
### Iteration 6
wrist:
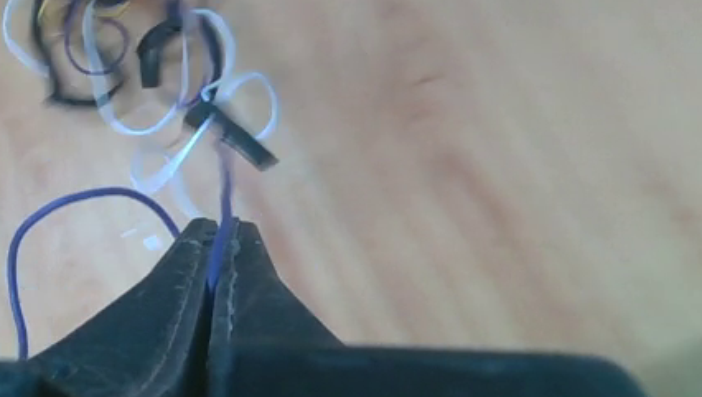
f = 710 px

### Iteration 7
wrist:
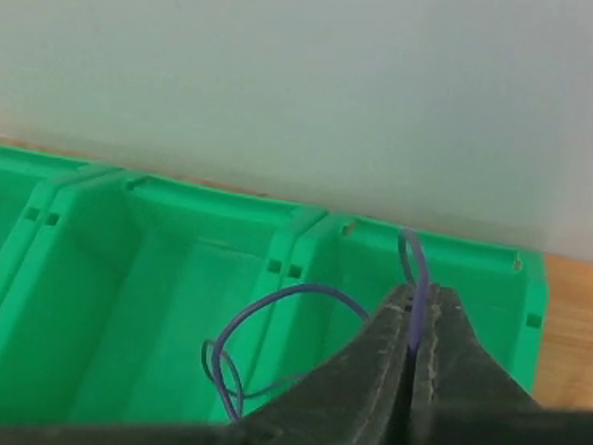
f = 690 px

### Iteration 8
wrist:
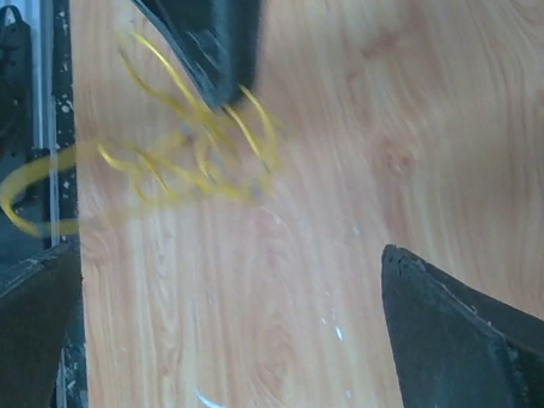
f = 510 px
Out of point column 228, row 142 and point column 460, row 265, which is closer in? point column 460, row 265
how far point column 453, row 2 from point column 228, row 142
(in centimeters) approximately 19.3 cm
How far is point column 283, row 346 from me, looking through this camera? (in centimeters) approximately 35.9 cm
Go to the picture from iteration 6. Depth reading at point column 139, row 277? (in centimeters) approximately 34.7 cm
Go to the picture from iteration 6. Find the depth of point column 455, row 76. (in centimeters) approximately 36.1 cm
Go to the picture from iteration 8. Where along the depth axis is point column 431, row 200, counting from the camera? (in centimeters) approximately 34.6 cm
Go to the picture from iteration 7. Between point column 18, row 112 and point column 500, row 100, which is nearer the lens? point column 500, row 100
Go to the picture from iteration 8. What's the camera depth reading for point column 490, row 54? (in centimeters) approximately 35.2 cm
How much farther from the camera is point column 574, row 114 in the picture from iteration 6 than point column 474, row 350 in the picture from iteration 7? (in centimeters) 26.1 cm
